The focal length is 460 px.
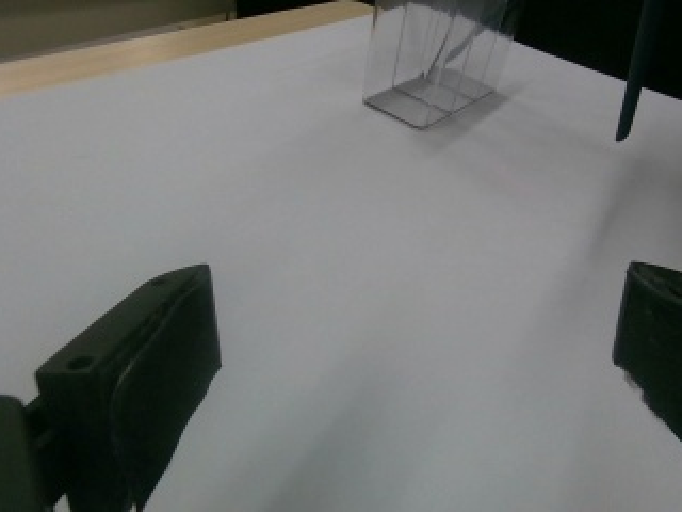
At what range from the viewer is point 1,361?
17.4cm

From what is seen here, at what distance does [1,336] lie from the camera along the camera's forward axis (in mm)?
181

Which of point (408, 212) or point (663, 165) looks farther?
point (663, 165)

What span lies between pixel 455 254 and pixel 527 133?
172mm

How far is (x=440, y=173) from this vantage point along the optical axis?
0.30 metres

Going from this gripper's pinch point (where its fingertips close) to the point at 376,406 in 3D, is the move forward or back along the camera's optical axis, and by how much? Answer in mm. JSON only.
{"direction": "forward", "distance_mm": 62}

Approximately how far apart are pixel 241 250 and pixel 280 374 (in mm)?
72

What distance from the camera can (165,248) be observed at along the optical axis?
0.732ft

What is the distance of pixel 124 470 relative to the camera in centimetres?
6.4

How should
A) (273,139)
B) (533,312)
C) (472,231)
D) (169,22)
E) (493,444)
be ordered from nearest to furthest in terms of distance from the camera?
(493,444)
(533,312)
(472,231)
(273,139)
(169,22)

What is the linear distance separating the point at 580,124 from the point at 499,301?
240mm

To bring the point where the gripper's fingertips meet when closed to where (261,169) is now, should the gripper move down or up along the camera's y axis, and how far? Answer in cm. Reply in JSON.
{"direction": "up", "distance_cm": 5.9}

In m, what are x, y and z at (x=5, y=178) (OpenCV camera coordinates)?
(-0.172, -0.040, 0.248)

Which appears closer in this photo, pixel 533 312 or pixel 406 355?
pixel 406 355

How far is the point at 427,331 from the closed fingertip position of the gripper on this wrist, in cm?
9.6

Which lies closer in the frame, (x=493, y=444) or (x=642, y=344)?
(x=642, y=344)

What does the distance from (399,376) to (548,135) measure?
0.26m

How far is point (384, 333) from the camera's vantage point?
0.654ft

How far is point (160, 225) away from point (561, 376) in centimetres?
20.0

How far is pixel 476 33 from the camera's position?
0.32 m

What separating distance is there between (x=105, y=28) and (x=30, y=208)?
4.869ft

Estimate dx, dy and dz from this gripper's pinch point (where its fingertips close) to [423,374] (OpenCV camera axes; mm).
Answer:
(16, 41, 74)

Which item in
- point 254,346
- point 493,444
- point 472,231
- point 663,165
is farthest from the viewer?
point 663,165

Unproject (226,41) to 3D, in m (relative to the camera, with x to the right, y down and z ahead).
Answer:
(-0.113, -0.214, 0.470)

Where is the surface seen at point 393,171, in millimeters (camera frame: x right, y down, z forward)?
(34, -53, 293)

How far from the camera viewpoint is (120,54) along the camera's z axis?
0.42 meters

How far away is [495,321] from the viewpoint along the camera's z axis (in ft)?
0.69
